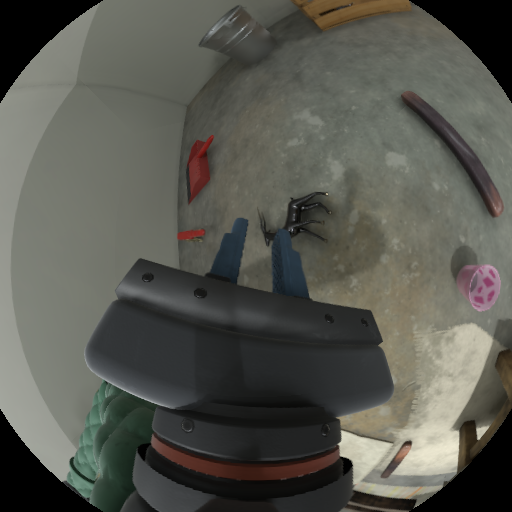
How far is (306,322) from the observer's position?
61mm

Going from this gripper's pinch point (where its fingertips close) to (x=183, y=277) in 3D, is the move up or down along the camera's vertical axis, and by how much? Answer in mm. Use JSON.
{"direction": "down", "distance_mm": 27}

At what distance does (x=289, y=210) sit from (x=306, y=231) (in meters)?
0.058

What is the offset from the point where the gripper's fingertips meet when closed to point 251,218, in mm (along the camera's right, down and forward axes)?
(-17, -89, 358)

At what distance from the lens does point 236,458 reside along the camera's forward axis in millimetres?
19

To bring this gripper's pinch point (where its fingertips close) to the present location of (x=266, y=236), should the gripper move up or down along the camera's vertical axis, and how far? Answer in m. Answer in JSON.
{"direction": "up", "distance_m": 0.026}

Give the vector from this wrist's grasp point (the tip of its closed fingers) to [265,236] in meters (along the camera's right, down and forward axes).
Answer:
(0.018, -0.026, 0.262)

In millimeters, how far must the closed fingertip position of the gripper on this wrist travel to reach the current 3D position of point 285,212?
296

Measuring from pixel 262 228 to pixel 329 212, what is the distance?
15.8 cm

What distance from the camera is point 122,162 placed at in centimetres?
68.7

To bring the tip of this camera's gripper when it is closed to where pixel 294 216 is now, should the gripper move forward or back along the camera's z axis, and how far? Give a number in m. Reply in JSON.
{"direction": "forward", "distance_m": 0.209}

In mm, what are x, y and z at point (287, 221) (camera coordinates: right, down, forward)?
(66, -72, 367)

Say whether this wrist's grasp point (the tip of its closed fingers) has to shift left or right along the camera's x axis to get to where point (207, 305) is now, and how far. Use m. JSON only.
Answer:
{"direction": "left", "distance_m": 0.020}

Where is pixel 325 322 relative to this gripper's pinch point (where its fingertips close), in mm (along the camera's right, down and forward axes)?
(23, 45, -89)

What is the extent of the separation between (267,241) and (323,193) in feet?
0.545

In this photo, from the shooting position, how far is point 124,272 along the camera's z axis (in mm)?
684

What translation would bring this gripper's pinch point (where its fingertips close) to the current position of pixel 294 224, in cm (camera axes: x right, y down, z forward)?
(7.4, -4.5, 20.3)

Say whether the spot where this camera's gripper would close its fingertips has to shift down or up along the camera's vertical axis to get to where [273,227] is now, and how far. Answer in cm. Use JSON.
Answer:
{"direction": "up", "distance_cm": 5.4}

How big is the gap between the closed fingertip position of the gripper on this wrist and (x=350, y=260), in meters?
0.249

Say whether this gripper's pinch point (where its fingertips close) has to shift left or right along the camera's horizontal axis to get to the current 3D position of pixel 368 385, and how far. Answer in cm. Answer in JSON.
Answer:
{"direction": "right", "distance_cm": 3.5}
